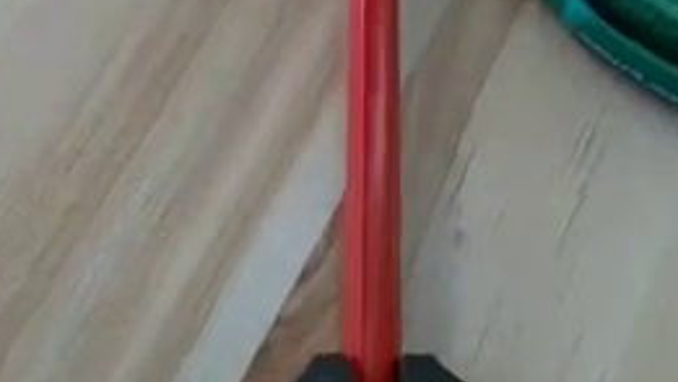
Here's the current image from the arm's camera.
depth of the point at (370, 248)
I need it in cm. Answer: About 10.1 cm
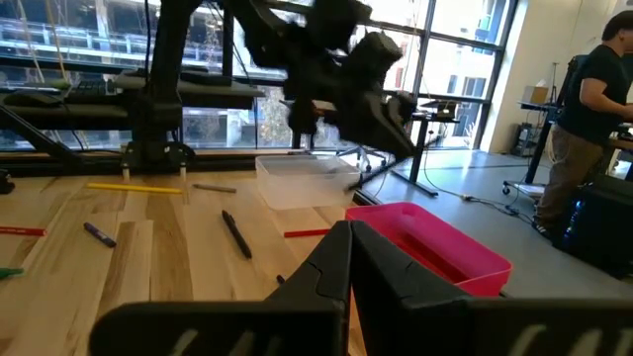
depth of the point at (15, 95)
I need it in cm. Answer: About 83.6 cm
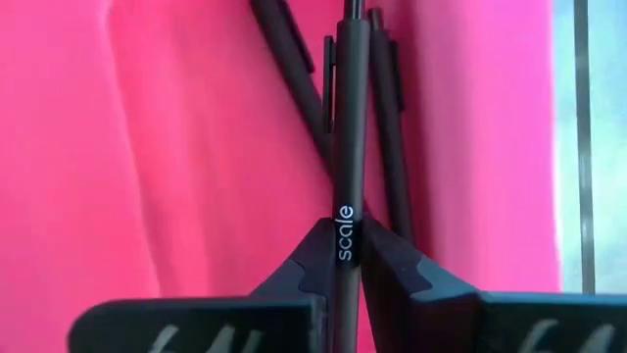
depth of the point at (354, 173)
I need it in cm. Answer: About 9.8 cm
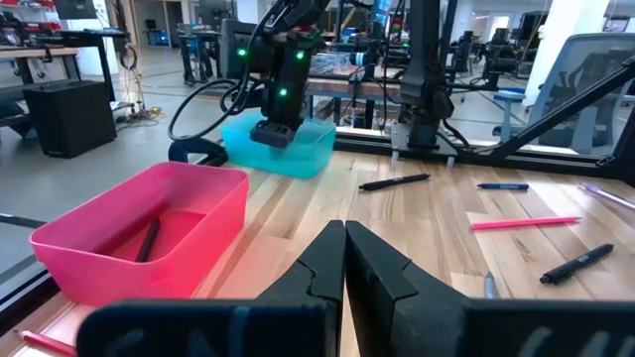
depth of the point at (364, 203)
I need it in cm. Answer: About 47.4 cm
